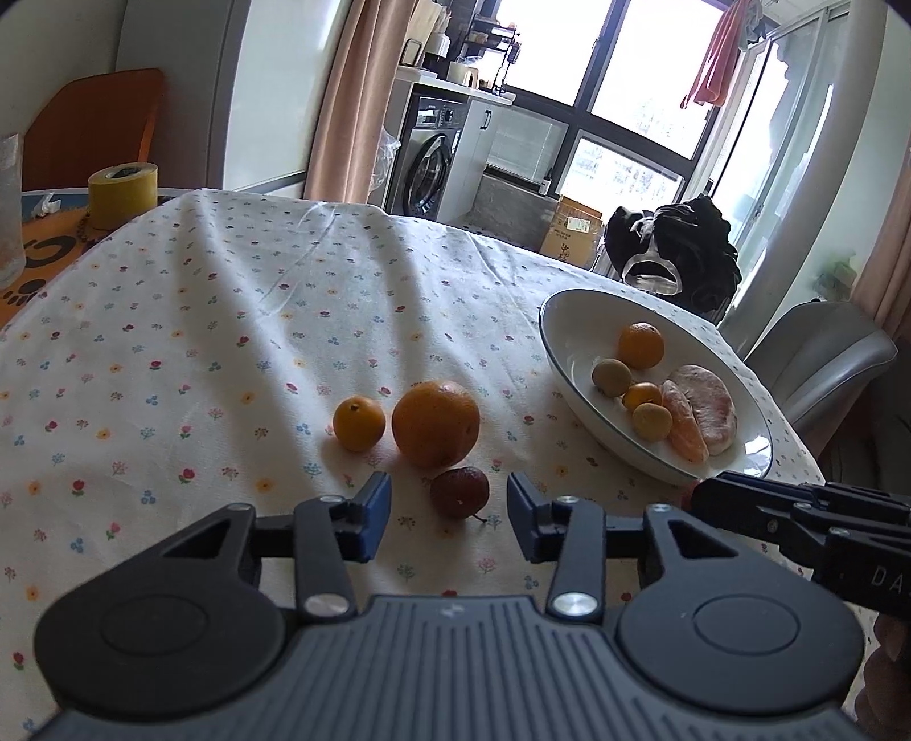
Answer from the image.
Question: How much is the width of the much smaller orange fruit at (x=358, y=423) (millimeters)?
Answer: 24 mm

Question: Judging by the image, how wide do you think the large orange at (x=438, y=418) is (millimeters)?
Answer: 40 mm

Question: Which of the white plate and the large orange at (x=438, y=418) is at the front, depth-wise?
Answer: the large orange

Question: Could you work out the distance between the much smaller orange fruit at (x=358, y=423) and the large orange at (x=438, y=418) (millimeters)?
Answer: 37 mm

